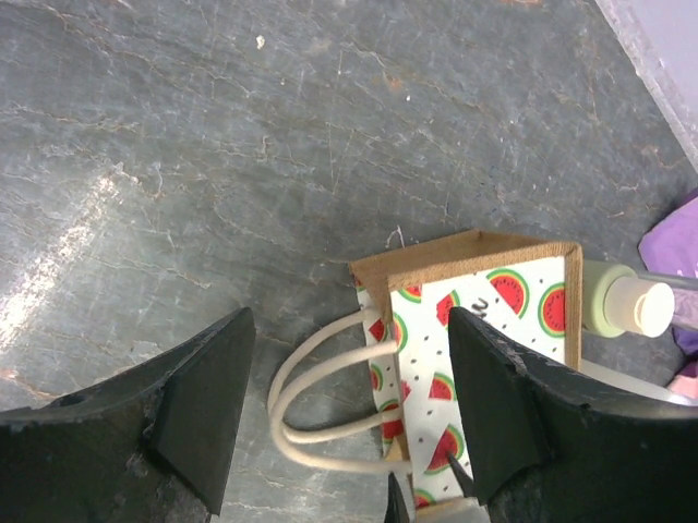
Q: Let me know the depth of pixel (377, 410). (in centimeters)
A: 43.3 cm.
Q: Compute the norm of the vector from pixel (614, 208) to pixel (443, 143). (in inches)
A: I'd say 11.3 in.
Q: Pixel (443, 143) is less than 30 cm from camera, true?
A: no
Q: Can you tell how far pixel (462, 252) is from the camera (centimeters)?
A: Close to 37.1 cm.
